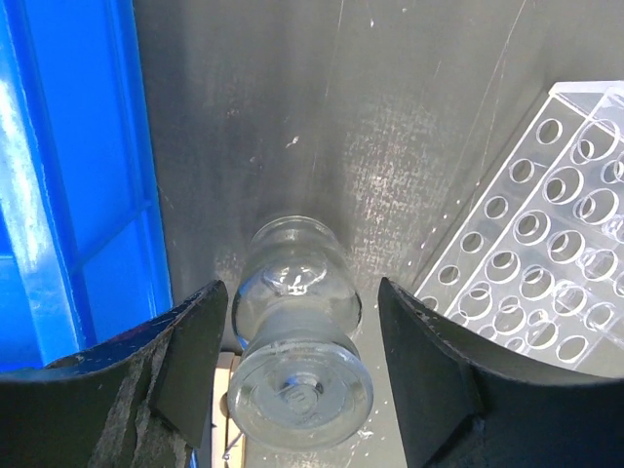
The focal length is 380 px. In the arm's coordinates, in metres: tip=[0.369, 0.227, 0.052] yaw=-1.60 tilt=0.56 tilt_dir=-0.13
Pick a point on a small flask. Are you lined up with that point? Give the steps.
Small flask: at (299, 395)
Going straight down, the gripper lands at: (302, 289)
Error right in the picture ≈ -0.004 m
Error up in the picture ≈ -0.003 m
Picture right, in the arm's axes = (cos(yaw), sin(yaw)) = (cos(-1.60), sin(-1.60)) = (-0.029, -1.000)
Picture up, in the arm's axes = (-sin(yaw), cos(yaw)) = (1.000, -0.029)
Move = error right × picture right + error up × picture up = -0.004 × (-0.029, -1.000) + (-0.003) × (1.000, -0.029) = (-0.003, 0.004) m
New position = tip + move = (0.369, 0.227) + (-0.003, 0.004) = (0.366, 0.231) m
Length of the move = √((-0.003)² + 0.004²) = 0.005 m
Lined up (within 0.02 m)? 0.005 < 0.02, so yes
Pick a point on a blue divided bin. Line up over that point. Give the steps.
Blue divided bin: at (85, 275)
Going straight down, the gripper lands at: (302, 289)
Error right in the picture ≈ -0.059 m
Error up in the picture ≈ 0.025 m
Picture right, in the arm's axes = (cos(yaw), sin(yaw)) = (cos(-1.60), sin(-1.60)) = (-0.029, -1.000)
Picture up, in the arm's axes = (-sin(yaw), cos(yaw)) = (1.000, -0.029)
Move = error right × picture right + error up × picture up = -0.059 × (-0.029, -1.000) + 0.025 × (1.000, -0.029) = (0.027, 0.058) m
New position = tip + move = (0.369, 0.227) + (0.027, 0.058) = (0.396, 0.285) m
Length of the move = √(0.027² + 0.058²) = 0.064 m
Lined up before moving (within 0.02 m)? 0.064 ≥ 0.02, so no
